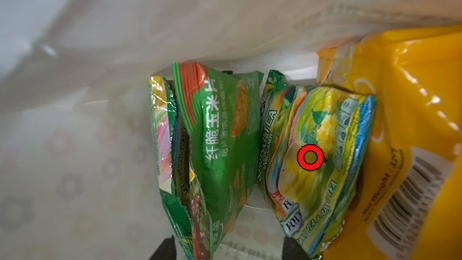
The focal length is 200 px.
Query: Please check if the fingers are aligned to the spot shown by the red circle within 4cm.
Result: no
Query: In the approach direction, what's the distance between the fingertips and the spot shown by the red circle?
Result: approximately 6.7cm
